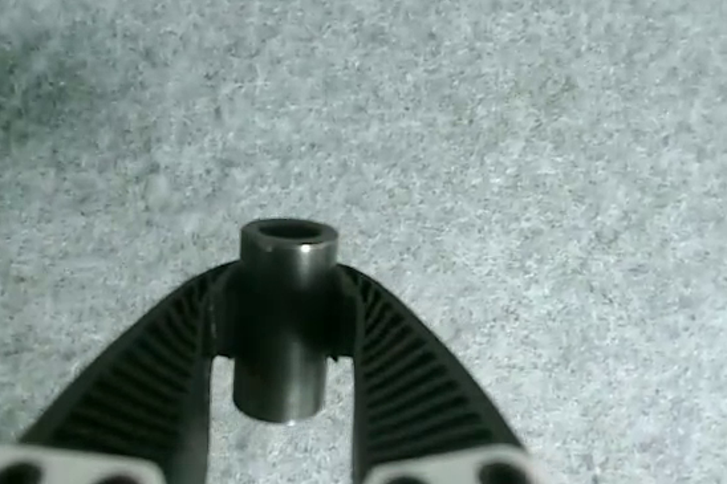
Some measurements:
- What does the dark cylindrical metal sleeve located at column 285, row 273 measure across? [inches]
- Around 0.7 in, I'd say.
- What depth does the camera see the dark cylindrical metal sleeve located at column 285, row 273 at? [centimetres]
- Depth: 11.5 cm.
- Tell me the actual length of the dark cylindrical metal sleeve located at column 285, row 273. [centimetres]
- 4.1 cm or so.
